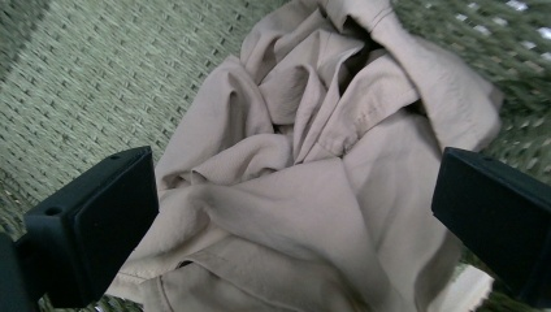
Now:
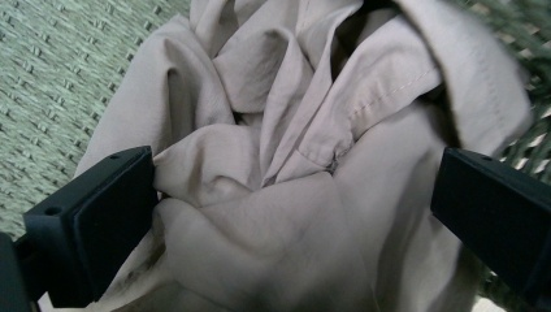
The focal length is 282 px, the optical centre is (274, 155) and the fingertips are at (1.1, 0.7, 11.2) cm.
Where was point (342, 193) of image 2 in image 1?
[348, 171]
